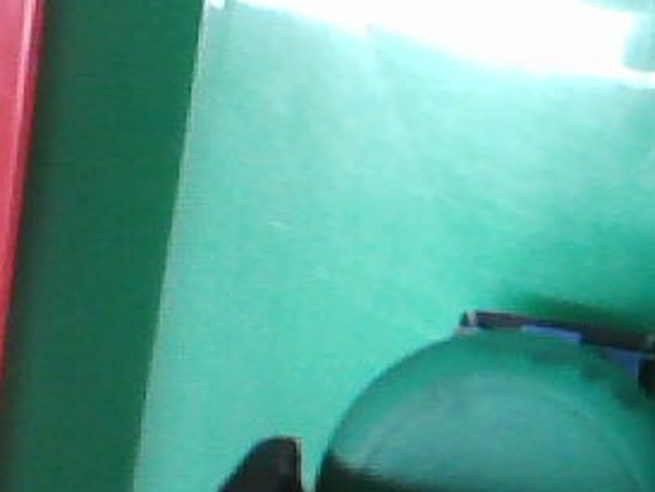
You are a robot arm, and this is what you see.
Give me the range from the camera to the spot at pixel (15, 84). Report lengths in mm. 181mm
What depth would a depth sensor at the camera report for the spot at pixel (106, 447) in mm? 212mm
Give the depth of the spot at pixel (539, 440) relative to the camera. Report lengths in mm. 103mm
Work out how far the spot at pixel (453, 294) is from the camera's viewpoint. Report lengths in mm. 193mm
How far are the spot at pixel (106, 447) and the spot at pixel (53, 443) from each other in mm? 11mm
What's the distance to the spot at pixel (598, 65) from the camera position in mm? 179mm
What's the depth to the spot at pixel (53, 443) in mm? 204mm
